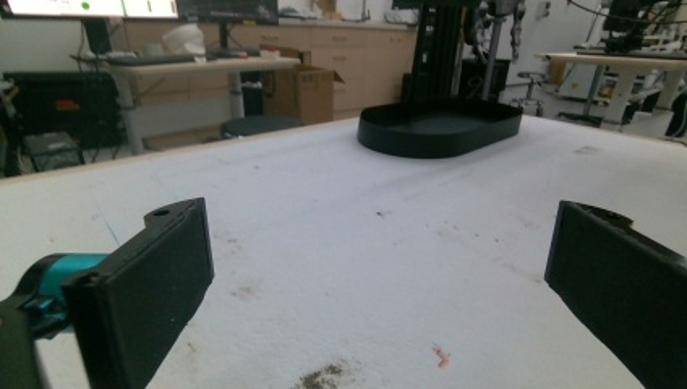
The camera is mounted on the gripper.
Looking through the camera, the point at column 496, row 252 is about 239 mm away.
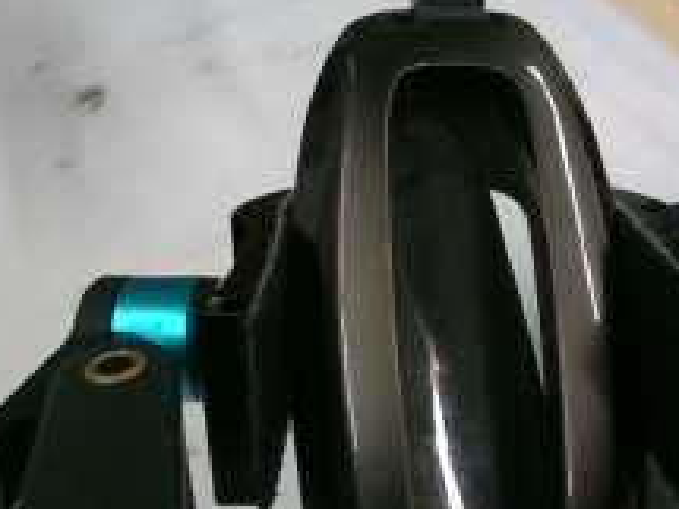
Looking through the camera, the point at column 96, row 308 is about 80 mm away.
